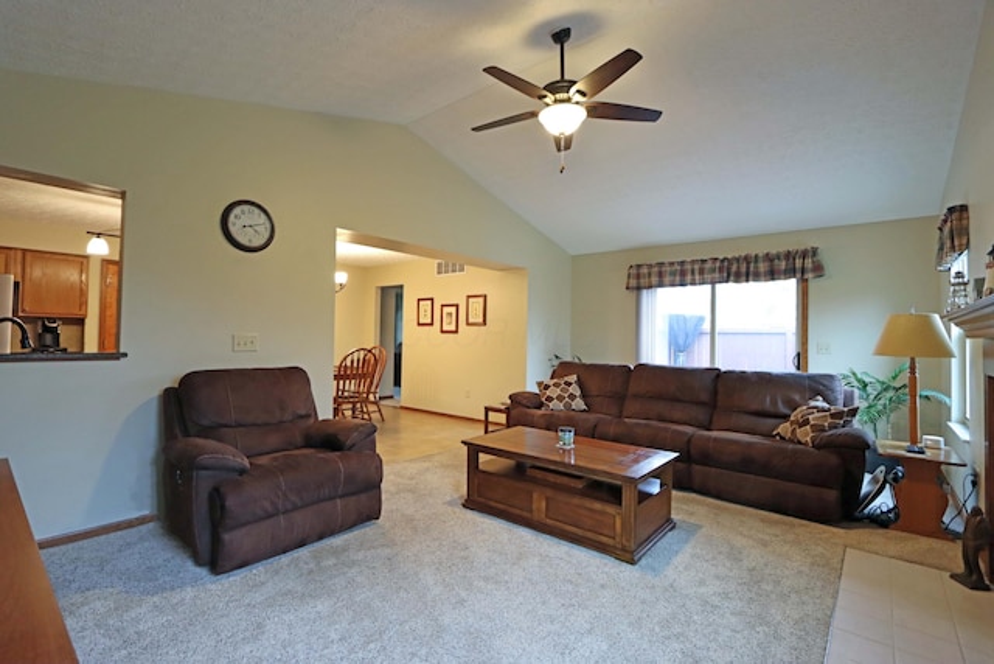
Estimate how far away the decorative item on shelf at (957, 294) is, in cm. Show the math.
Opposite edges: (960, 270), (955, 310)
True size ≈ 23.5 cm
Size in pixels = √((960 − 955)² + (310 − 270)²) = 40 px
Focal length ≈ 480 px
Distance from the camera = focal length × true size / size in pixels = 480 × 23.5 / 40 = 282.0 cm
